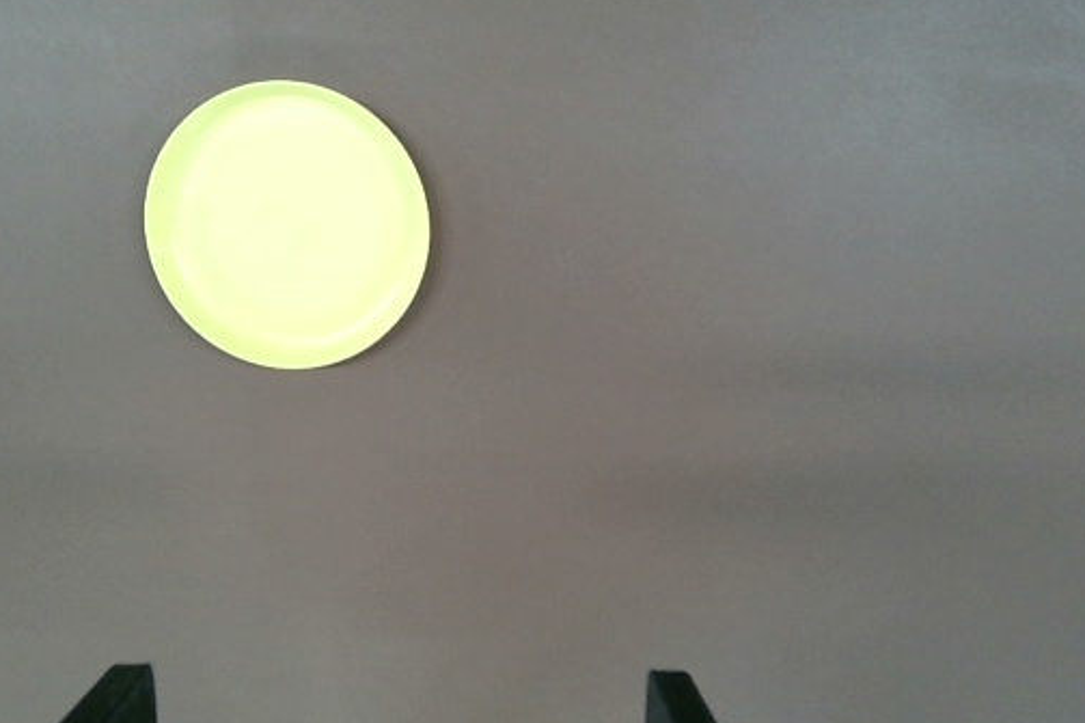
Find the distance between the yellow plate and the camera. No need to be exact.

0.55 meters

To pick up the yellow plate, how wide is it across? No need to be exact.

0.18 meters

